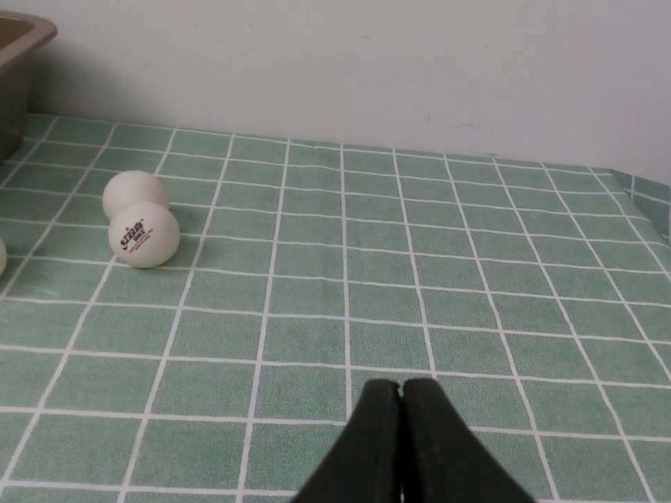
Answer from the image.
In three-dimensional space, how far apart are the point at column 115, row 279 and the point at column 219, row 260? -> 6.2 centimetres
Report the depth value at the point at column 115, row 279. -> 38.3 centimetres
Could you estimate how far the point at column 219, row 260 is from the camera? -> 40.8 centimetres
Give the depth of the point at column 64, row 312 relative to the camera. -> 35.4 centimetres
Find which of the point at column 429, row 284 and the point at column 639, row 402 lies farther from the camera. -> the point at column 429, row 284
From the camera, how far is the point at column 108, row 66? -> 53.9 centimetres
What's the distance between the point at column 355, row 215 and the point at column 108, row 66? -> 24.5 centimetres
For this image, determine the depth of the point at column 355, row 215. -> 47.1 centimetres
